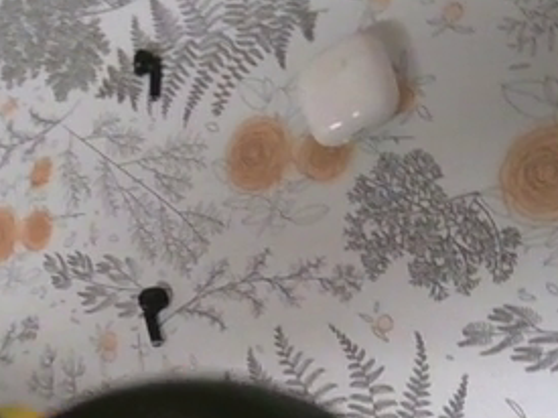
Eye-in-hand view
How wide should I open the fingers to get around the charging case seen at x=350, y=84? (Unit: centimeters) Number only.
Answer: 4.6
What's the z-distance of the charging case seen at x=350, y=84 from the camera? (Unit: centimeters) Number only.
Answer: 35.6
